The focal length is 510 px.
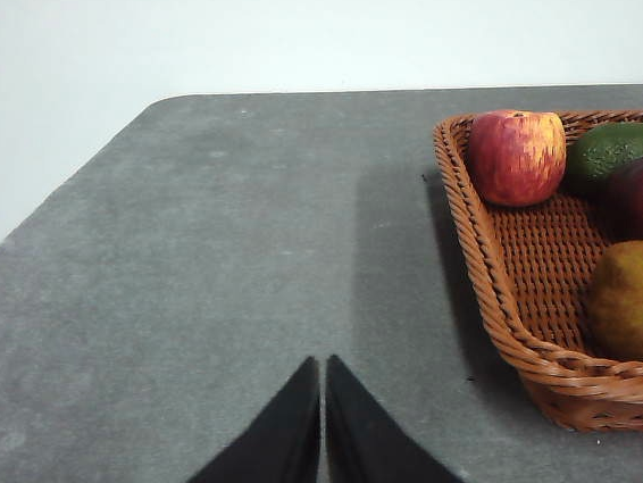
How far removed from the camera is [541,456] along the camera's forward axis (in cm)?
23.0

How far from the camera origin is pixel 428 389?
0.868 feet

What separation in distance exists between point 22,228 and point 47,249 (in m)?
0.047

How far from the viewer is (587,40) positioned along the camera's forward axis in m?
0.667

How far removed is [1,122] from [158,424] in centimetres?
67.3

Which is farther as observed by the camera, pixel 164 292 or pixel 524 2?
pixel 524 2

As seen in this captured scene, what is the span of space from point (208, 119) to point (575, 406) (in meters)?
0.536

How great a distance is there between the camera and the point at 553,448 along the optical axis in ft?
0.766

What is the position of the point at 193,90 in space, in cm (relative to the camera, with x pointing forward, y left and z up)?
(71.4, 17.5, 20.8)

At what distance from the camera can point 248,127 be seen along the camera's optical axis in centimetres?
60.8

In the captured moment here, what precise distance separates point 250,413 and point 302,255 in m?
0.142

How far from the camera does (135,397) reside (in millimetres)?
269

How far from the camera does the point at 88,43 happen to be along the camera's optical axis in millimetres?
688

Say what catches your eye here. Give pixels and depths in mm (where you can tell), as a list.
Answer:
- wicker basket (518,316)
- red-and-yellow streaked apple (518,155): 359 mm
- green fruit (619,150): 366 mm

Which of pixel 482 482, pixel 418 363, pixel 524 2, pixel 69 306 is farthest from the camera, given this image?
pixel 524 2

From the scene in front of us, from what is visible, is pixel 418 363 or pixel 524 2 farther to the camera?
pixel 524 2

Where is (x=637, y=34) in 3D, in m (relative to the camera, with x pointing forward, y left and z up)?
(0.662, -0.404, 0.264)

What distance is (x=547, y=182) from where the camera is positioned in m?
0.366
